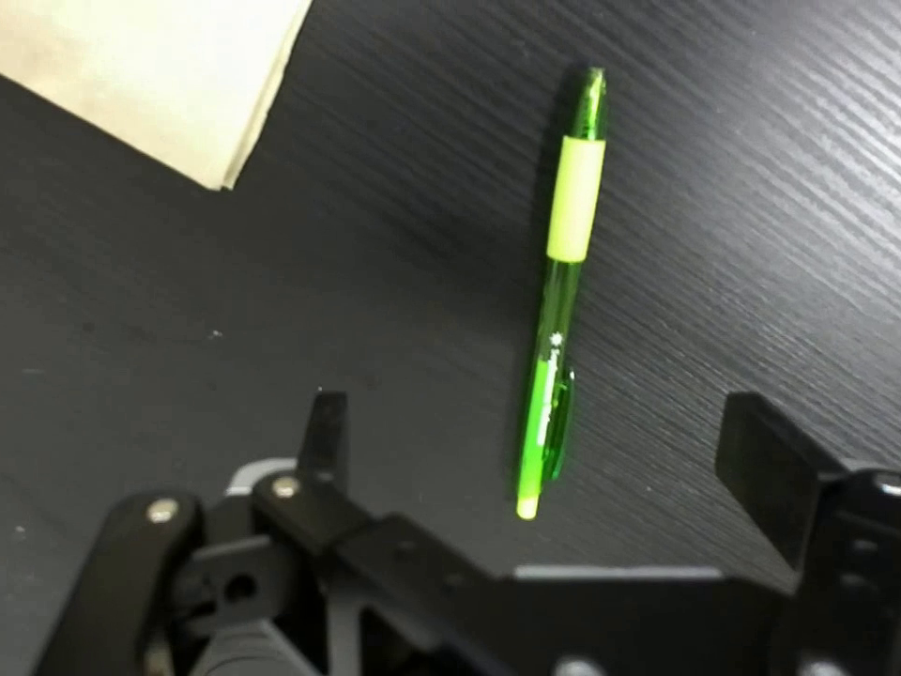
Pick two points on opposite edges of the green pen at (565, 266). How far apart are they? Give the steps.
Real span ≈ 13.8 cm
Edges: (531, 520), (592, 69)
Span in pixels = sqrt((592 - 531)^2 + (520 - 69)^2) = 455 px
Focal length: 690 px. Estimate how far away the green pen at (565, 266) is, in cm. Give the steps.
Depth = focal length * real span / span in pixels = 690 * 13.8 / 455 = 20.9 cm
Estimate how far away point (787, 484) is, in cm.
13.2
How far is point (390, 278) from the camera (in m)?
0.20
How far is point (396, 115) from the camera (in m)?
0.18
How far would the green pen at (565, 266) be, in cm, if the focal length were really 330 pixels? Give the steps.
Depth = focal length * real span / span in pixels = 330 * 13.8 / 455 = 10.0 cm
